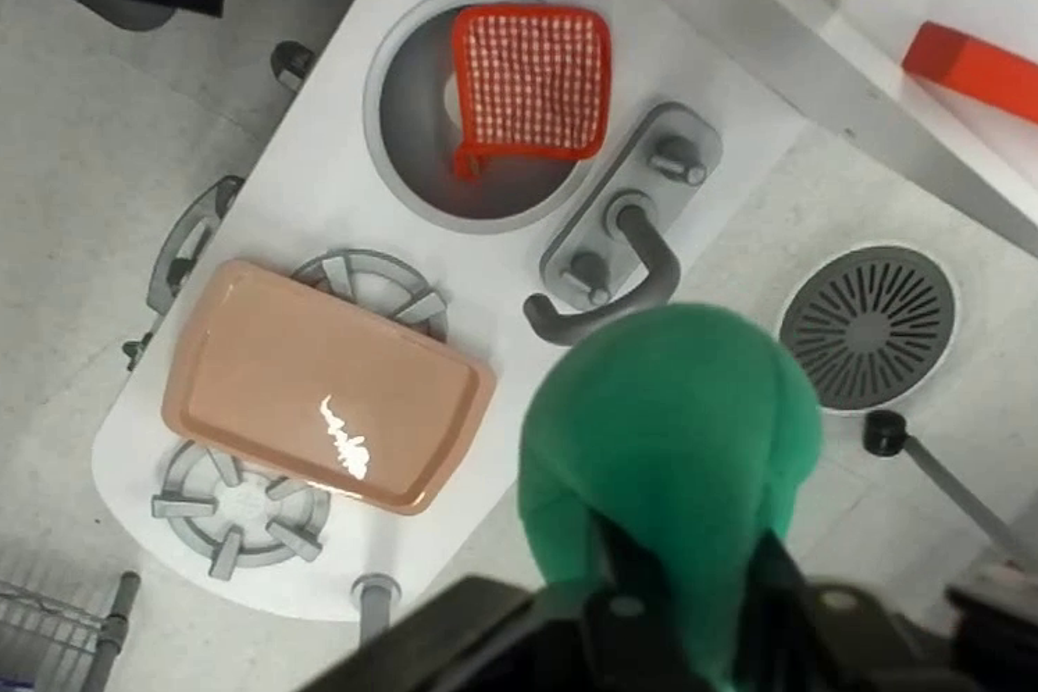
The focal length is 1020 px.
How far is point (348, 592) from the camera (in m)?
0.871
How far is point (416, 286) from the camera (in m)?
0.729
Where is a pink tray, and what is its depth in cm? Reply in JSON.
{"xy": [324, 378], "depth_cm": 73.9}
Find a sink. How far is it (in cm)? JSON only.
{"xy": [414, 111], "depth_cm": 69.1}
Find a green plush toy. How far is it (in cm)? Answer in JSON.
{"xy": [673, 413], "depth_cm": 14.9}
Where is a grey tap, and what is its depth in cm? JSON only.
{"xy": [635, 243], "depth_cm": 66.0}
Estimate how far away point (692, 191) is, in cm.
69.7
